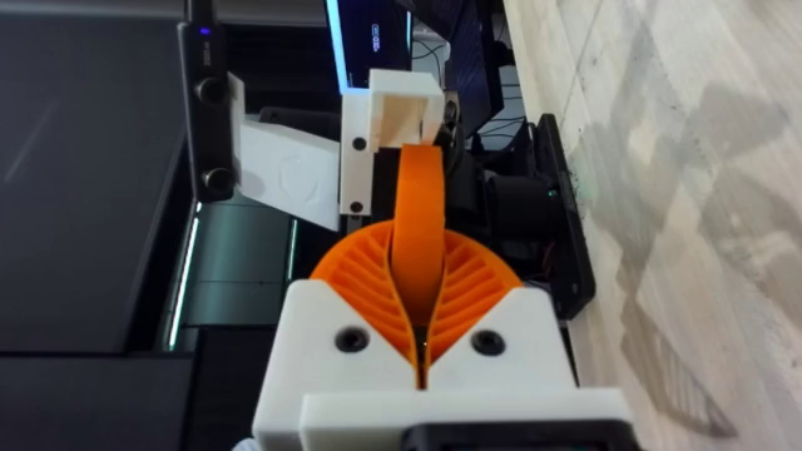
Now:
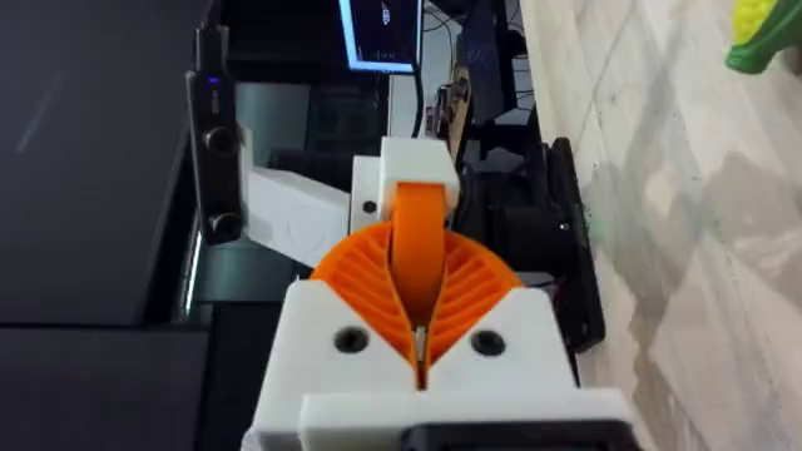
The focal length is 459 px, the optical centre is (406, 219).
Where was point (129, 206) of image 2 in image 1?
[116, 231]
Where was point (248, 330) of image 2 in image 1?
[235, 352]
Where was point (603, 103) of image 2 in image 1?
[585, 69]
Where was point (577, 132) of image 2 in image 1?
[562, 105]
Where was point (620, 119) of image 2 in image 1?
[602, 79]
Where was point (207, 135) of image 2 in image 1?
[198, 88]
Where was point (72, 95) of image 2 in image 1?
[62, 122]
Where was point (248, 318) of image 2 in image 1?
[235, 342]
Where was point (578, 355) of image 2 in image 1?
[570, 323]
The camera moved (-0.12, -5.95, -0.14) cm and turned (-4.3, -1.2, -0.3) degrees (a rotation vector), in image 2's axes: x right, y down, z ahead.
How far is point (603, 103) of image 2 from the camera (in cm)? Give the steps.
In image 1: (585, 69)
Lens distortion: small
Without the rotation = (585, 69) rotated by (4.3, 1.2, 0.3) degrees = (602, 29)
Parallax in y = 29 − 103 = -74 px
Pixels from centre = 29 − 219 = -190 px
Depth = (focal length × move down − pixels from centre × move ahead) / parallax = (459 × (-5.95) − (-190) × (-0.14)) / (-74) = (-2731.05 − 26.6) / (-74) = -2757.65 / (-74) = 37.3 cm
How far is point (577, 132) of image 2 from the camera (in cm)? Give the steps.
In image 1: (562, 105)
Lens distortion: small
Without the rotation = (562, 105) rotated by (4.3, 1.2, 0.3) degrees = (577, 68)
Parallax in y = 68 − 132 = -64 px
Pixels from centre = 68 − 219 = -151 px
Depth = (focal length × move down − pixels from centre × move ahead) / parallax = (459 × (-5.95) − (-151) × (-0.14)) / (-64) = (-2731.05 − 21.14) / (-64) = -2752.19 / (-64) = 43.0 cm
